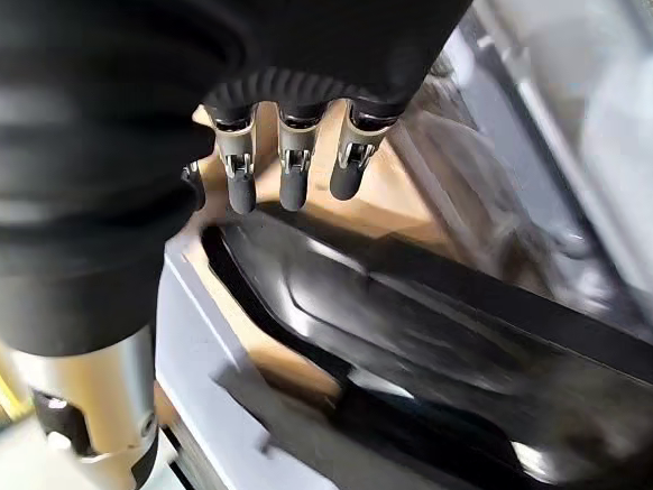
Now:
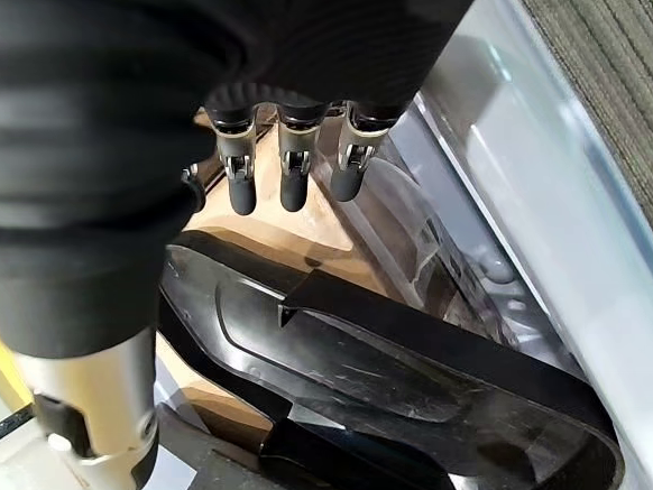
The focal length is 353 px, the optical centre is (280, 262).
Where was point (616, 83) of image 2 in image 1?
out of view
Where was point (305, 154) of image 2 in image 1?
on the gripper
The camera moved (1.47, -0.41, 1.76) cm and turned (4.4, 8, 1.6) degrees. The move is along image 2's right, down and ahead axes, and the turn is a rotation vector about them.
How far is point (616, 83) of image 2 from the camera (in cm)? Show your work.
Match in image 1: out of view, so can't triangulate
Depth ≈ 48.2 cm
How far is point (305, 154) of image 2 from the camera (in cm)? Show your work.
Match in image 1: it moves with the camera, so can't triangulate
Depth ≈ 15.6 cm
